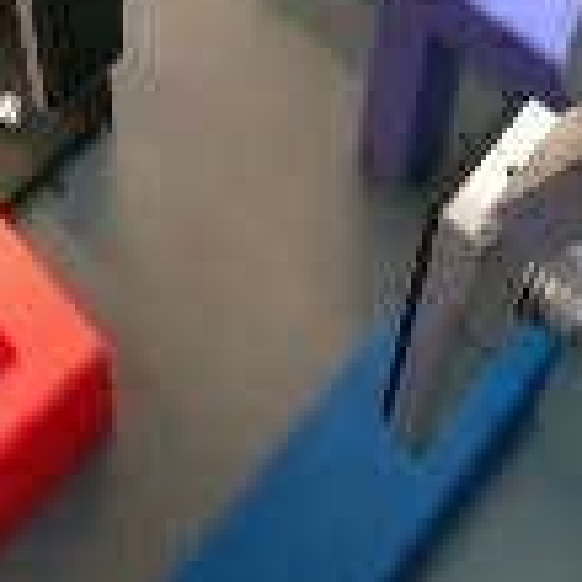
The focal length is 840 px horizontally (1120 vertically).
what depth is the point at (371, 547) at
No need to be exact. -> approx. 20cm
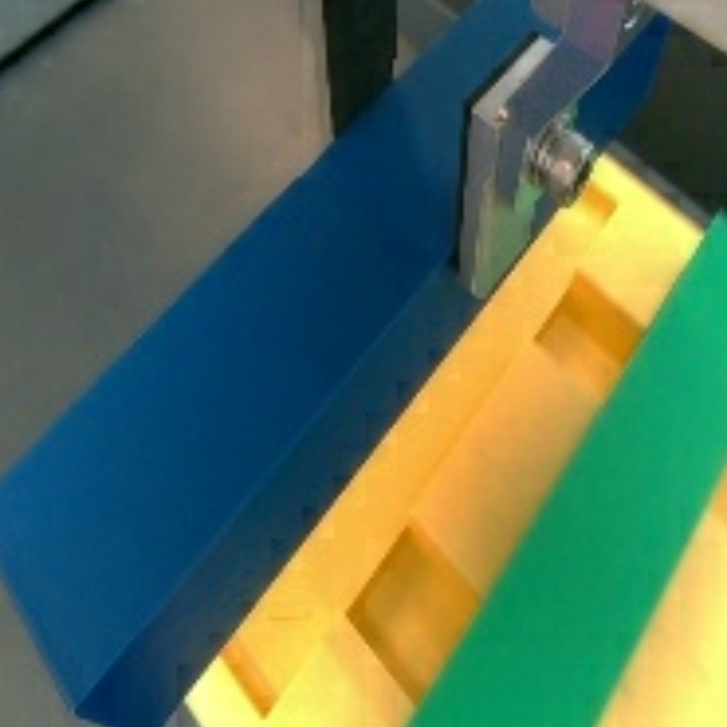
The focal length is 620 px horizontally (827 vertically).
what depth is the point at (5, 556) at
No need to be exact. -> approx. 12cm
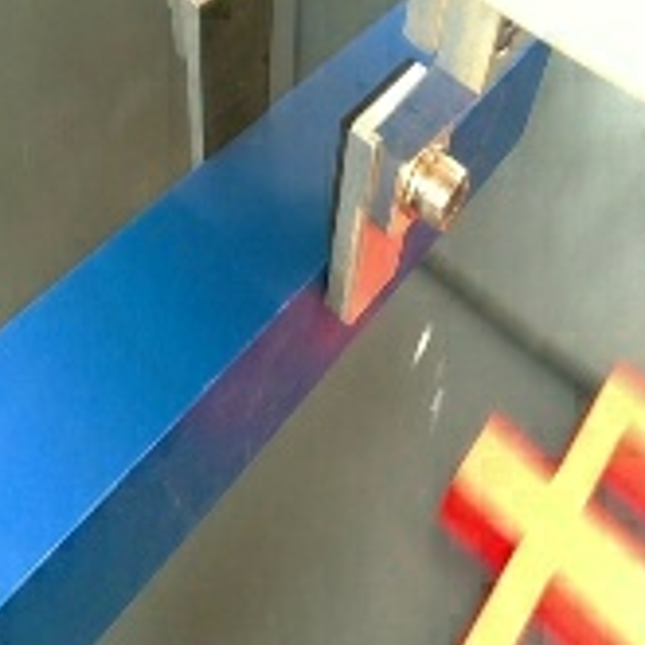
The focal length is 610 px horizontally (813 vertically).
what depth is the point at (197, 603) at
No need to be exact. -> approx. 27cm
